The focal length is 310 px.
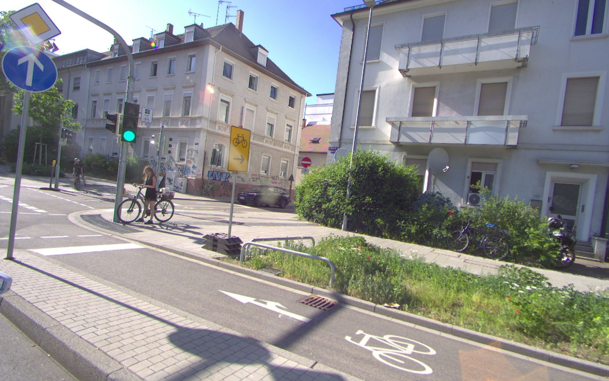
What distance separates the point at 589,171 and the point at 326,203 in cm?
1059

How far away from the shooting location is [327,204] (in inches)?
509

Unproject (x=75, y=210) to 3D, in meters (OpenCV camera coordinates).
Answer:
(-8.32, 0.39, 11.31)

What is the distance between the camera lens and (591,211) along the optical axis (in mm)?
12471

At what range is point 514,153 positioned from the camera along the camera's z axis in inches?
543

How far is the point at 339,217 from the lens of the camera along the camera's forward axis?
41.8 feet

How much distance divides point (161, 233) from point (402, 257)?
6.34 metres

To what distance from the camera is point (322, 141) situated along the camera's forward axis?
44.7 meters

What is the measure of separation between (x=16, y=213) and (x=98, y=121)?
28798 millimetres

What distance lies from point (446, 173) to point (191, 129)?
19264 millimetres

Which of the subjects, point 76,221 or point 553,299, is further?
point 76,221

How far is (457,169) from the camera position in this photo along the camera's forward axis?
591 inches

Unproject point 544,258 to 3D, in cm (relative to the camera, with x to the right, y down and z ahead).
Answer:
(694, 166, 912)

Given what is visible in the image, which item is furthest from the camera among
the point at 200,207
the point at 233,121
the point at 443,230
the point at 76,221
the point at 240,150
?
the point at 233,121

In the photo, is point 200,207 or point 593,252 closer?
point 593,252

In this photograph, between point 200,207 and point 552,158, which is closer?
point 552,158

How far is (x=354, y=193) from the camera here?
12384mm

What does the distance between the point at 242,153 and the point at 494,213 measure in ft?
28.6

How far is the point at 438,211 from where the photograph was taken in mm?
11391

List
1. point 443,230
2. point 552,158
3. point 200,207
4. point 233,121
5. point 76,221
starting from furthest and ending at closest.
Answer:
point 233,121
point 200,207
point 552,158
point 443,230
point 76,221

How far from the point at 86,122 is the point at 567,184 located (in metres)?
41.7

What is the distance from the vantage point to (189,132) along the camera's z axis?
25.4 m

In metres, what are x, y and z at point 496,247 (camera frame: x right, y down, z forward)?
(5.97, 1.45, 9.82)
